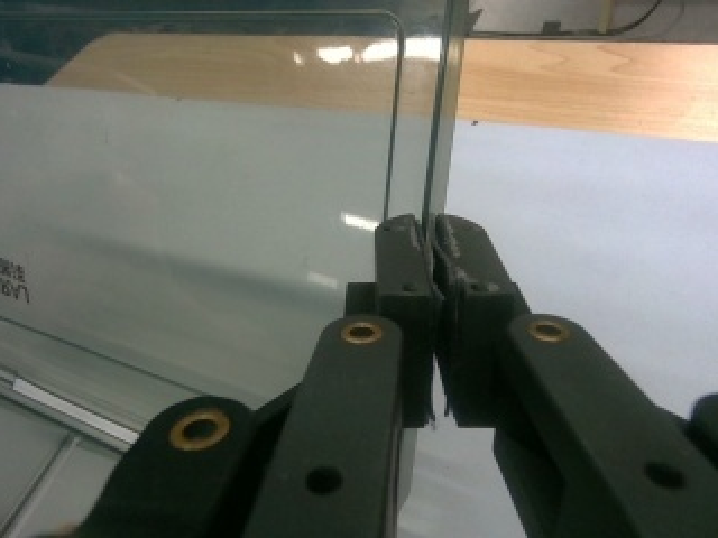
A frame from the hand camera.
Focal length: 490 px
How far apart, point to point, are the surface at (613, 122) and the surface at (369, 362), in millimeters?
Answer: Approximately 239 mm.
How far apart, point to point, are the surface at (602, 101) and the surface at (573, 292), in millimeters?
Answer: Approximately 136 mm.
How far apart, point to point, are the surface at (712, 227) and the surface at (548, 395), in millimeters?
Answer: Approximately 166 mm.
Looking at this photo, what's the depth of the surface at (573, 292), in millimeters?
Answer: Approximately 179 mm.
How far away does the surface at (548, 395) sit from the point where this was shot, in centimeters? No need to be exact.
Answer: Approximately 6 cm.
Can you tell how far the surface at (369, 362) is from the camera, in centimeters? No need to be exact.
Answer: Approximately 7 cm.
